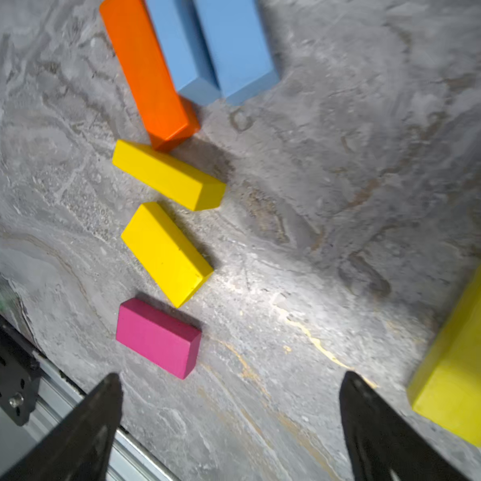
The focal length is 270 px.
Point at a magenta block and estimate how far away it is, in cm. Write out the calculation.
Pixel: (155, 334)
Opposite edges: (146, 357), (168, 315)
Span in the image = sqrt((168 - 146)^2 + (357 - 315)^2) = 47 px
Physical span ≈ 3.1 cm
Distance from the camera = focal length * physical span / span in the image = 270 * 3.1 / 47 = 17.8 cm
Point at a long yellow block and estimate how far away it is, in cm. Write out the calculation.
Pixel: (161, 246)
Opposite edges: (133, 215), (196, 290)
Span in the image = sqrt((196 - 133)^2 + (290 - 215)^2) = 98 px
Physical span ≈ 6.1 cm
Distance from the camera = focal length * physical span / span in the image = 270 * 6.1 / 98 = 16.8 cm
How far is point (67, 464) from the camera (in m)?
0.065
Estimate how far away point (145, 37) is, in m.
0.156
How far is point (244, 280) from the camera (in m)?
0.167
